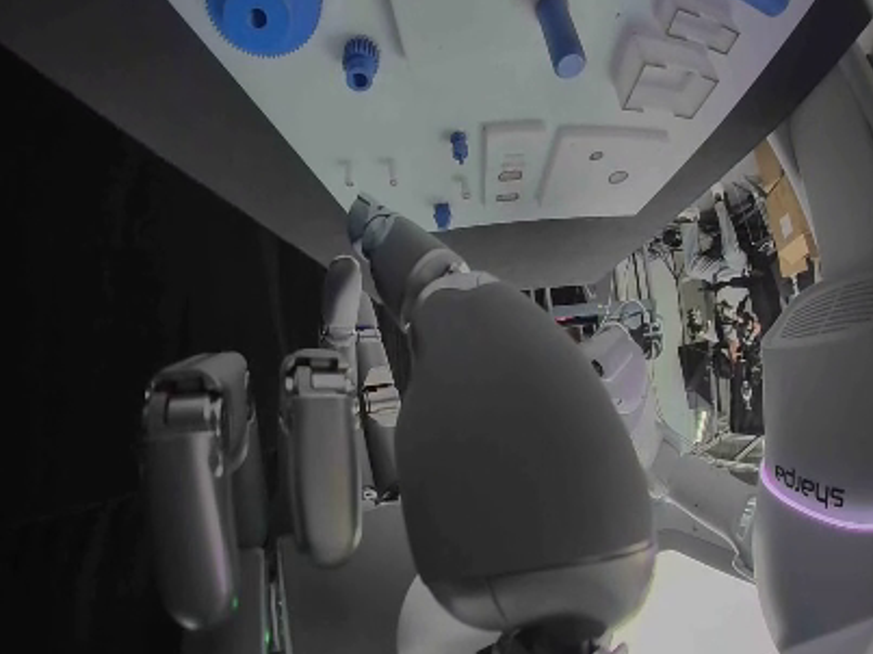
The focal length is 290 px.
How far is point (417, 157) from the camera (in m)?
0.240
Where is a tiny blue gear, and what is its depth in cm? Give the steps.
Pixel: (362, 63)
Edges: (360, 37), (360, 92)
Span in the image = 92 - 37 = 55 px
Real span ≈ 2.7 cm
Depth = focal length * real span / span in the image = 290 * 2.7 / 55 = 14.2 cm
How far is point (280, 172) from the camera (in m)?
0.242
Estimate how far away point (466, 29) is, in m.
0.121
